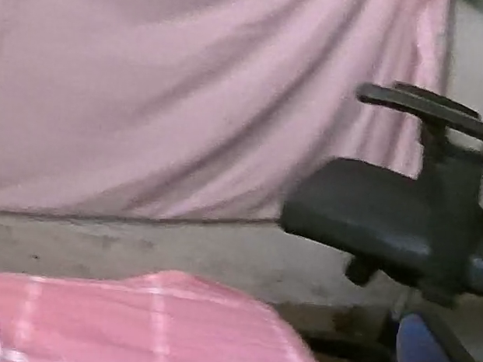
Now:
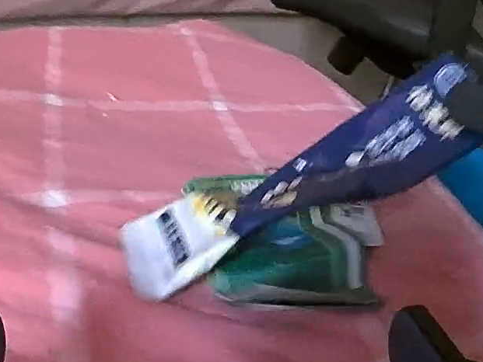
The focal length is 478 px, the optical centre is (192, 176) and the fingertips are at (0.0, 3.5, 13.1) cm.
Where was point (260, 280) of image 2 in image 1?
out of view
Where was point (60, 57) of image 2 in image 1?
[32, 314]
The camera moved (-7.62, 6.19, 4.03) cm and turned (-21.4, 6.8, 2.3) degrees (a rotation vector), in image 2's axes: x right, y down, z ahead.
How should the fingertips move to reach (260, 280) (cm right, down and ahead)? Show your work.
In image 1: out of view, so can't triangulate
Depth by eye ≈ 16.4 cm
Right of the camera = (x − centre x) × depth / focal length = (260 − 192) × 16.4 / 478 = 2.3 cm
Down from the camera = (y − centre y) × depth / focal length = (280 − 176) × 16.4 / 478 = 3.6 cm
From the fingertips = (right, down, depth) − fingertips = (2.3, 3.6, 16.4) − (0.0, 3.5, 13.1) = (2.3, 0.1, 3.3) cm
If I closed now, would that point be between the fingertips? no
